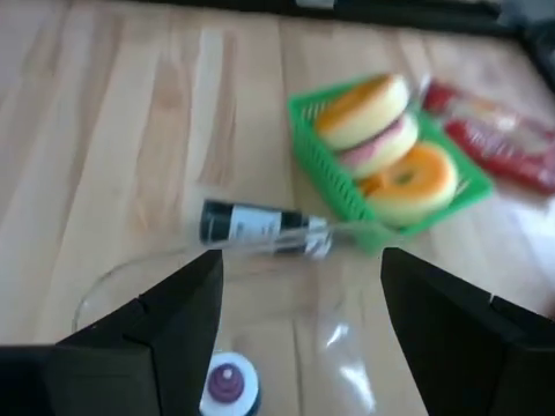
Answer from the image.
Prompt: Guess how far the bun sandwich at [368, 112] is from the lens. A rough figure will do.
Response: 0.29 meters

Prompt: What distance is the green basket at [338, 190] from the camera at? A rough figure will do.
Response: 0.31 meters

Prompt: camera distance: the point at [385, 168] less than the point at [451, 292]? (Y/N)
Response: N

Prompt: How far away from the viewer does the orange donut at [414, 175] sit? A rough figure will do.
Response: 0.31 meters

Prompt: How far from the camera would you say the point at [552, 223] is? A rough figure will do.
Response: 0.36 meters

